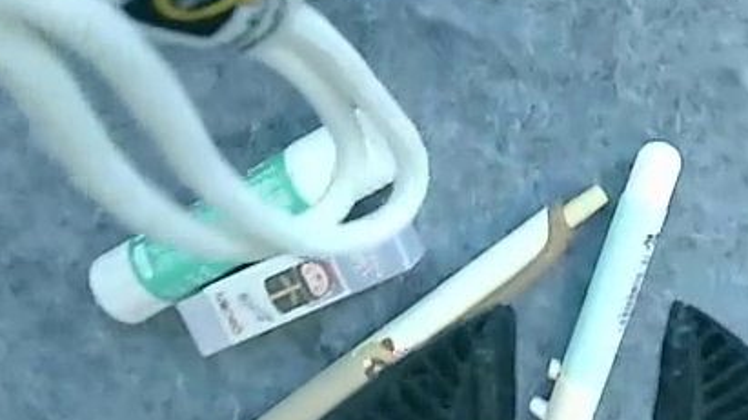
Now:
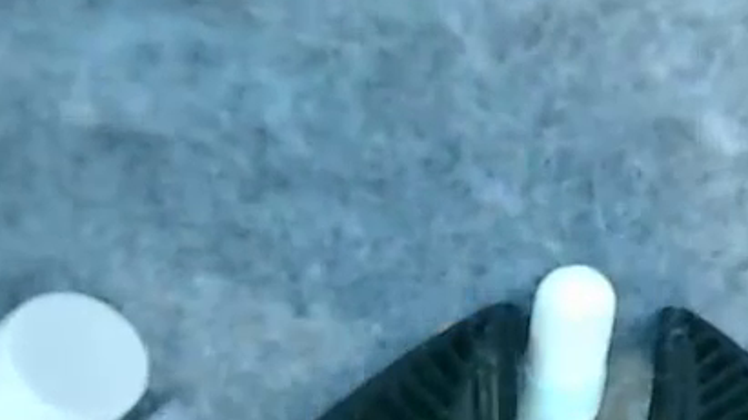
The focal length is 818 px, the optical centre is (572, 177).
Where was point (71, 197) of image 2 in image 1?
[399, 61]
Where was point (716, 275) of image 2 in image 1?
[736, 172]
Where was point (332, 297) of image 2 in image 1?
[520, 146]
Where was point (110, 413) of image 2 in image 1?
[389, 177]
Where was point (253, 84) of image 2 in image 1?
[516, 15]
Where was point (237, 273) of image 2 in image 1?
[471, 122]
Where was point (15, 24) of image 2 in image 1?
out of view
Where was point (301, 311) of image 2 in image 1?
[501, 150]
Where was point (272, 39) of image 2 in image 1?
out of view
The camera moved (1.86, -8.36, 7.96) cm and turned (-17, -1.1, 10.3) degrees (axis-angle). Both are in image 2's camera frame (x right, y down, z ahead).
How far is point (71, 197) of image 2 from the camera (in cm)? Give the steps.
In image 1: (399, 61)
Lens distortion: small
With the camera's turn undone = (399, 61) rotated by (17, 1.1, -10.3) degrees = (359, -167)
Disparity in y = -167 − 197 = -364 px
Pixels from centre = -167 − 177 = -344 px
Depth = (focal length × move down − pixels from centre × move ahead) ÷ disparity = (818 × (-8.36) − (-344) × 7.96) ÷ (-364) = (-6838.48 − (-2738.24)) ÷ (-364) = -4100.24 ÷ (-364) = 11.3 cm
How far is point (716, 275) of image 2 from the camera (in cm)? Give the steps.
In image 1: (736, 172)
Lens distortion: small
With the camera's turn undone = (736, 172) rotated by (17, 1.1, -10.3) degrees = (735, -111)
Disparity in y = -111 − 275 = -386 px
Pixels from centre = -111 − 177 = -288 px
Depth = (focal length × move down − pixels from centre × move ahead) ÷ disparity = (818 × (-8.36) − (-288) × 7.96) ÷ (-386) = (-6838.48 − (-2292.48)) ÷ (-386) = -4546 ÷ (-386) = 11.8 cm
